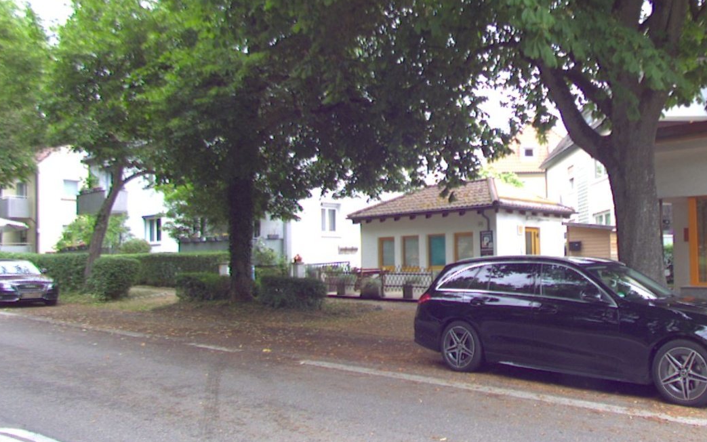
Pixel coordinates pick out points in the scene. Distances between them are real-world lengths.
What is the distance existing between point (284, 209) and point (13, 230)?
112 ft

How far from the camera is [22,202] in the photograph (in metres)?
46.9

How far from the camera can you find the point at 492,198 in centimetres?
2040

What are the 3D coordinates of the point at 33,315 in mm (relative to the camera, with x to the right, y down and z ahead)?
(-8158, 2406, 18997)

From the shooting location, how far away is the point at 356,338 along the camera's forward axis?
12.3 meters

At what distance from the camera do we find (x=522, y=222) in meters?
21.6

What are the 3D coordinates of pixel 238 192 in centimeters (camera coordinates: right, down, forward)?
(-276, -68, 1727)

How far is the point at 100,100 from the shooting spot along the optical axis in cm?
1567

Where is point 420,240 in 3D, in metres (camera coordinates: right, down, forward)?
(2.31, 0.62, 22.77)

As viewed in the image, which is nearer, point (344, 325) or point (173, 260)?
point (344, 325)

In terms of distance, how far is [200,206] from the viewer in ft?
67.2

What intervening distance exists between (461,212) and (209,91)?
10.7 m

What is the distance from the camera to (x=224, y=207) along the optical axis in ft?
56.0

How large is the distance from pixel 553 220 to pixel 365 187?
25.2ft

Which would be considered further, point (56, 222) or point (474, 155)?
point (56, 222)

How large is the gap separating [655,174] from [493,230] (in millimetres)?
11158

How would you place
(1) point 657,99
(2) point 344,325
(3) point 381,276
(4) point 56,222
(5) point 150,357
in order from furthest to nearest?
(4) point 56,222 → (3) point 381,276 → (2) point 344,325 → (5) point 150,357 → (1) point 657,99

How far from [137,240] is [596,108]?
2870 centimetres

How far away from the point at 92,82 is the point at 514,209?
1197 centimetres

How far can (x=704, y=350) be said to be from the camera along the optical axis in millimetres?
5919

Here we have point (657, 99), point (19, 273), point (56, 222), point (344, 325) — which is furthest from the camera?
point (56, 222)

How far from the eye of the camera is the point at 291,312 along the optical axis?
15591 millimetres

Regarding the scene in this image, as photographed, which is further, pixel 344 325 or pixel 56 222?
pixel 56 222
